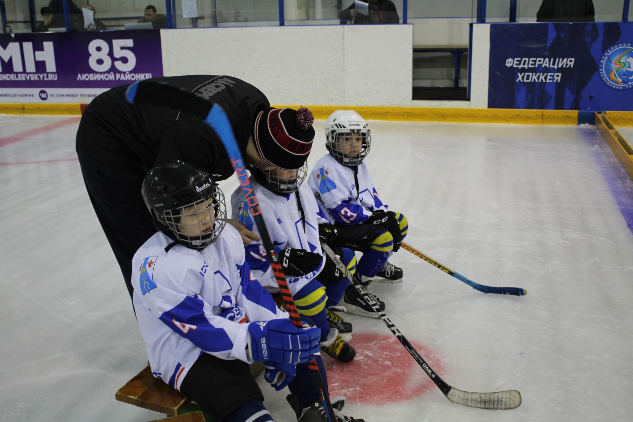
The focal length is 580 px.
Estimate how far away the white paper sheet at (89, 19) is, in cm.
773.0
